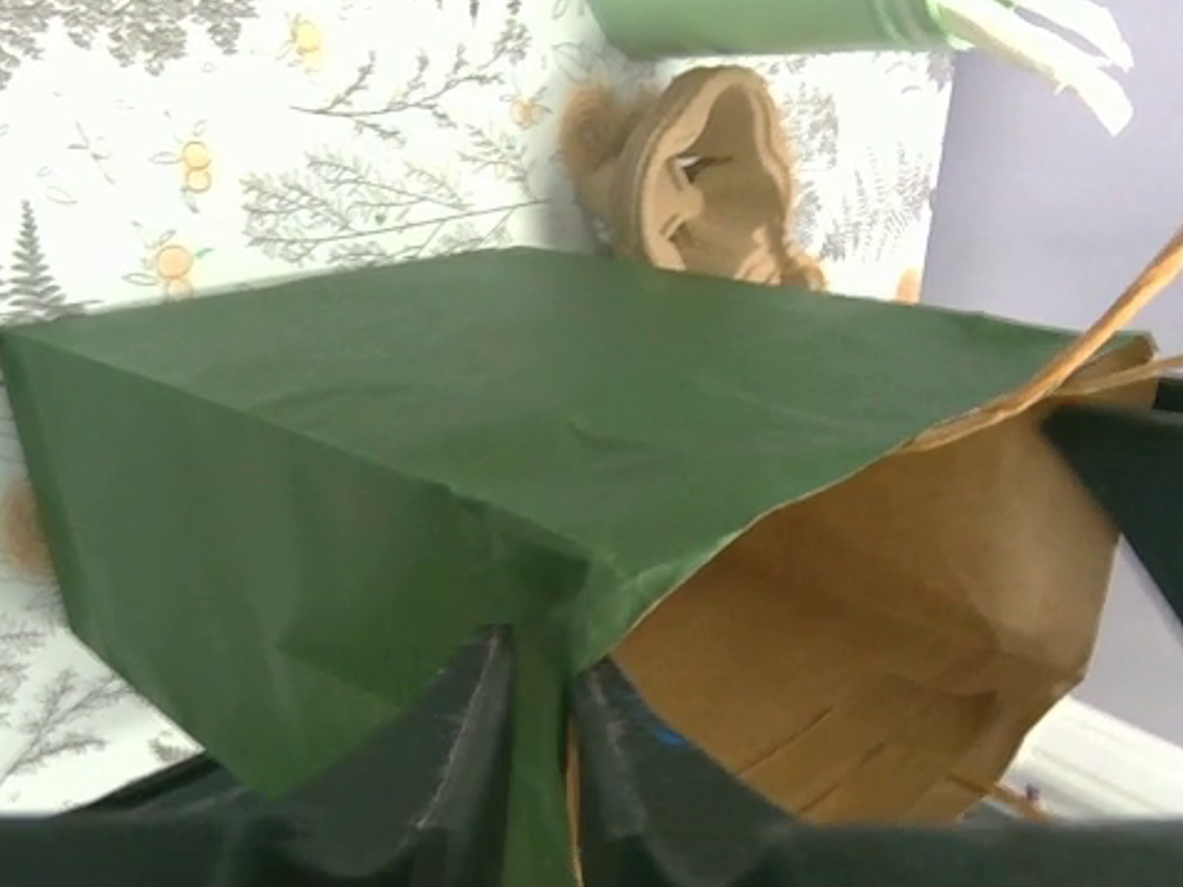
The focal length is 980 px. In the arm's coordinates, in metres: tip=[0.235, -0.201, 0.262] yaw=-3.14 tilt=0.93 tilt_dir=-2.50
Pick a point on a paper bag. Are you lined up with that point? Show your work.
Paper bag: pixel (309, 480)
Going straight down, the gripper lands at: (421, 598)
Offset right in the picture ≈ 0.005 m (measured parallel to the ground, though from here the point appears left of the landing spot)
Offset up in the picture ≈ 0.011 m
Picture right, in the arm's axes = (cos(yaw), sin(yaw)) = (cos(-3.14), sin(-3.14)) = (-1.000, -0.002)
Picture up, in the arm's axes = (-sin(yaw), cos(yaw)) = (0.002, -1.000)
Move = offset right × picture right + offset up × picture up = 0.005 × (-1.000, -0.002) + 0.011 × (0.002, -1.000) = (-0.005, -0.011) m
Goal = tip + move = (0.235, -0.201) + (-0.005, -0.011) = (0.230, -0.212) m
Distance to move = √((-0.005)² + (-0.011)²) = 0.012 m
Lined up (within 0.02 m)? 0.012 < 0.02, so yes
